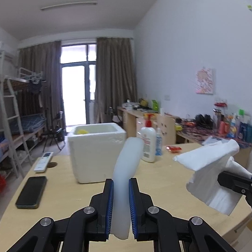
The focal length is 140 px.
**Question:** Find the depth of the smooth pale wooden table located at column 64, row 207. In meters, please.
**Answer:** 0.30 metres.

**Question:** Depth of the white foam box located at column 96, row 151 from the viewer? In meters, please.
**Answer:** 0.40 metres.

**Question:** Calculate the distance from pixel column 13, row 121 to the smooth pale wooden table located at column 64, row 207. In meters, please.
**Answer:** 3.45 metres.

**Question:** How far into the scene is pixel column 27, row 128, counting from the camera? In meters, please.
**Answer:** 2.43 metres.

